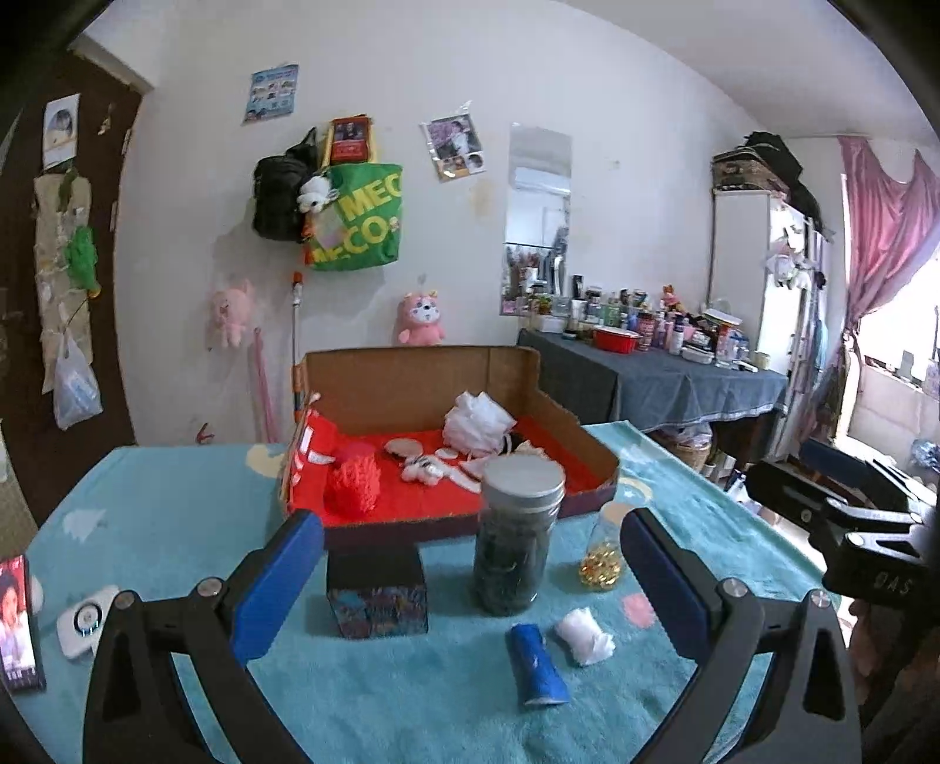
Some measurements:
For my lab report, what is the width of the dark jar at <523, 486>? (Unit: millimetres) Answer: 52 millimetres.
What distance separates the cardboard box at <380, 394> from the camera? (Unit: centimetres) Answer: 53.8 centimetres.
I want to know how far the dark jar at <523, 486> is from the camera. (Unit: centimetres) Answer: 22.8 centimetres.
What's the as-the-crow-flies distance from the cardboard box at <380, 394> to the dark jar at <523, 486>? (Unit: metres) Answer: 0.362 metres.
